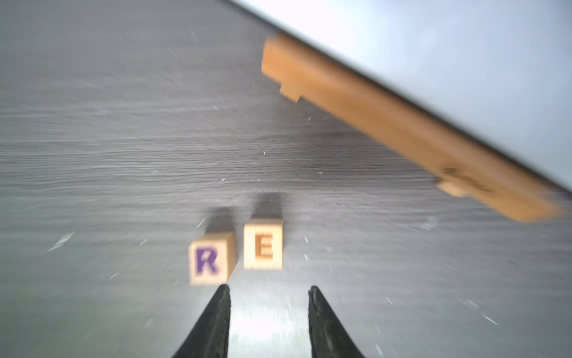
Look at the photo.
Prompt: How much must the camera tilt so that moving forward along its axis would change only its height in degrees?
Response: 3 deg

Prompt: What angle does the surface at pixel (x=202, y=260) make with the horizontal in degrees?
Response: 4 deg

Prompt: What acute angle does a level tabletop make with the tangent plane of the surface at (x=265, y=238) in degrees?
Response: 3 deg

